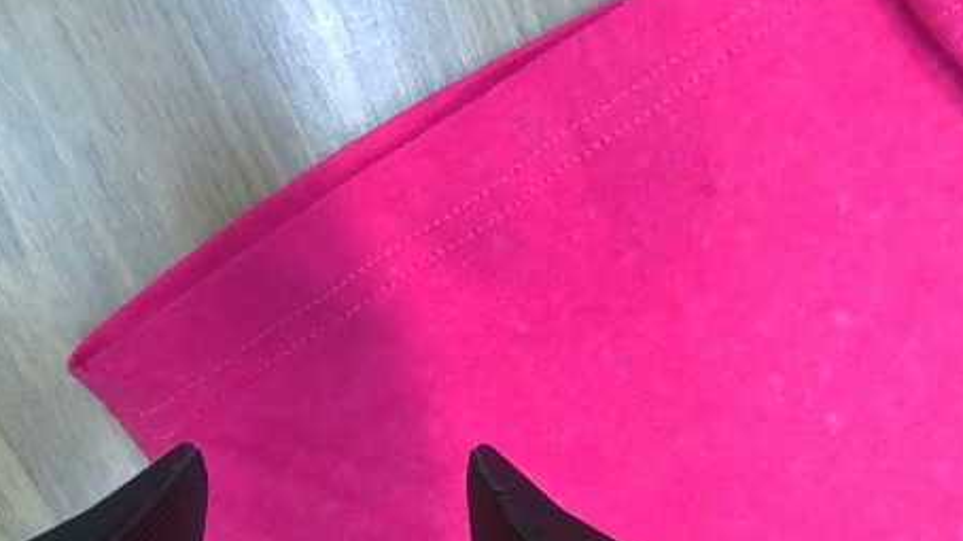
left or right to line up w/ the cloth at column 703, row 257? Right.
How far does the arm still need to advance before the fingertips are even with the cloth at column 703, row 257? Around 2.2in.
